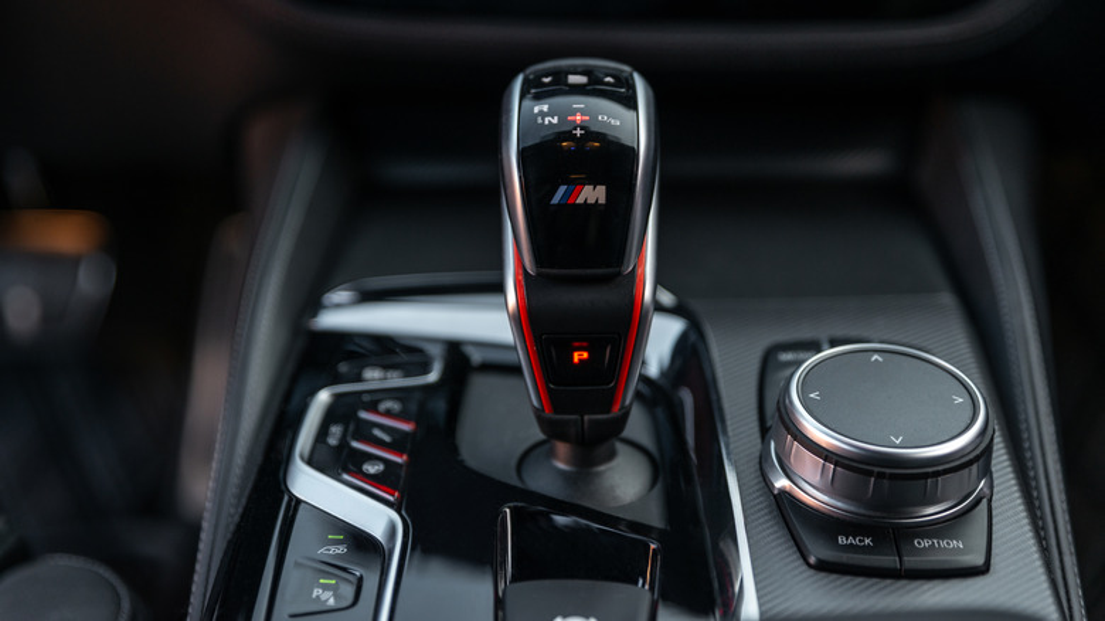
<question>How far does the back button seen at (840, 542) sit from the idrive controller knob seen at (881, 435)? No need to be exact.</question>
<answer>0.03 meters</answer>
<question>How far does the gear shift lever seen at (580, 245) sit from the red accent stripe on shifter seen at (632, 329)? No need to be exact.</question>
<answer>0.03 meters</answer>
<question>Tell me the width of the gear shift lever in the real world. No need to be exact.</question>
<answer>0.04 meters</answer>
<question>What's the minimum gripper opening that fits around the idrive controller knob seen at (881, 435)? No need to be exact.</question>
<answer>0.06 meters</answer>
